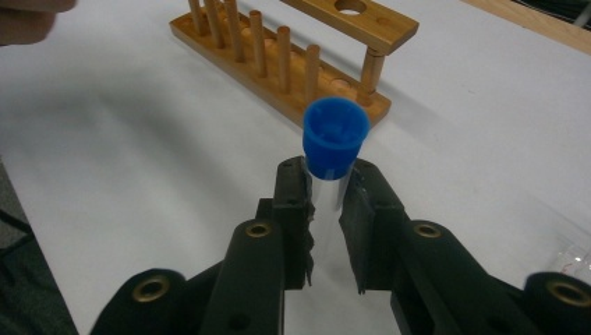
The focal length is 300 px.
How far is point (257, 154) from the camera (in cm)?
24.4
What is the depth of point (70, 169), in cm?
23.2
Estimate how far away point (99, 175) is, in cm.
23.0
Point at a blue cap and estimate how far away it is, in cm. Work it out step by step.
Position in the image: (335, 137)
Endpoints: (312, 174), (347, 99)
Apparent span = sqrt((347 - 312)^2 + (174 - 99)^2) = 83 px
Actual span ≈ 2.0 cm
Distance from the camera = focal length * actual span / apparent span = 300 * 2.0 / 83 = 7.2 cm
